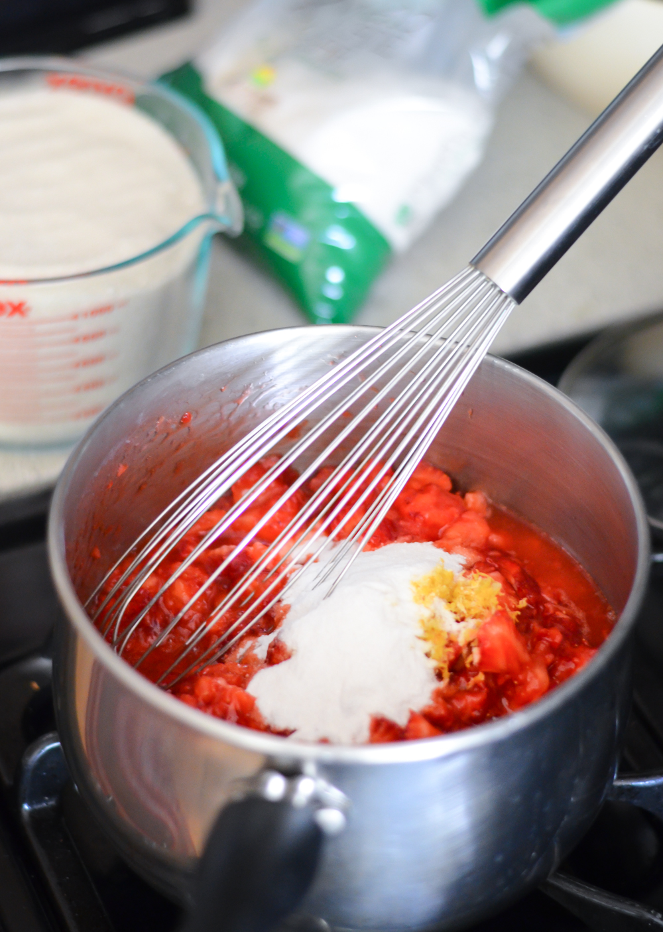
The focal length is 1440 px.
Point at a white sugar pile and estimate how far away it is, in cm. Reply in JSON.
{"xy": [352, 648], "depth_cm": 47.9}
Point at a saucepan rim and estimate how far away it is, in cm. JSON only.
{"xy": [313, 748], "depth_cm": 39.4}
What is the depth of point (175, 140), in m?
0.709
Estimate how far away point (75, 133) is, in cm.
69.3
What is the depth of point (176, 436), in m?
0.552
